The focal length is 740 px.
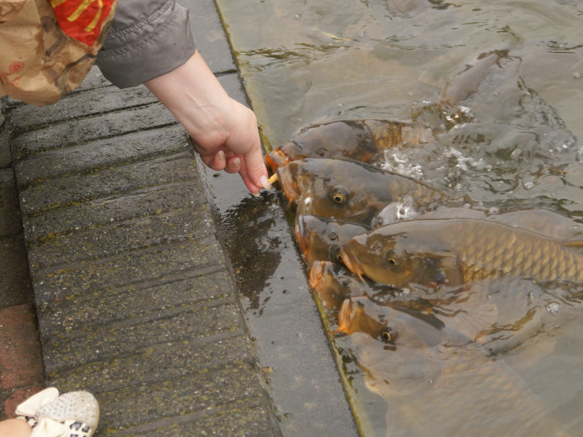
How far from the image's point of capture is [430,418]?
106 inches

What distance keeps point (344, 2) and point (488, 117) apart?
5.57ft

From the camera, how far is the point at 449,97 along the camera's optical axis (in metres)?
4.08

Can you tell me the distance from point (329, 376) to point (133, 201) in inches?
43.8

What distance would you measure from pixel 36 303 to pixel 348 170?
146 centimetres

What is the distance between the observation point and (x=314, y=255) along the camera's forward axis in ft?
10.3

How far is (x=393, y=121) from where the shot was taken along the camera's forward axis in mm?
3878

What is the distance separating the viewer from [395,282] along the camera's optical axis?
10.4 ft

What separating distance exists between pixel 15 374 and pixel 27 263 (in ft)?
1.90

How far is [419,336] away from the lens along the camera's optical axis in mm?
2866

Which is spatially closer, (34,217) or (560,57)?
(34,217)

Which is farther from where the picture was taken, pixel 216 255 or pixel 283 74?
pixel 283 74

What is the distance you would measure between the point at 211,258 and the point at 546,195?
1690 mm

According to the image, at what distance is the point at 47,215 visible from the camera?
309 centimetres

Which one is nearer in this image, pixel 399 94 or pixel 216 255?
pixel 216 255

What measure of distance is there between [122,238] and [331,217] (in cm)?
95

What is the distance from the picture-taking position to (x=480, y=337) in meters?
2.93

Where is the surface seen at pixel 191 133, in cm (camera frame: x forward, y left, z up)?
(292, 39, 33)

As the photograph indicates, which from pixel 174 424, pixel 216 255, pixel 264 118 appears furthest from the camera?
pixel 264 118

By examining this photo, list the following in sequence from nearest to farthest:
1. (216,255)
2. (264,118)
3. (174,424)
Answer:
(174,424) → (216,255) → (264,118)

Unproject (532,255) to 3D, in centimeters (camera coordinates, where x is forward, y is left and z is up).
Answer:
(300, -99, -15)

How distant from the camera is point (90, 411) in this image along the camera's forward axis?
2.41 m

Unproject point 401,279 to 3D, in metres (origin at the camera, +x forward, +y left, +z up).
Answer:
(3.13, -0.46, -0.26)
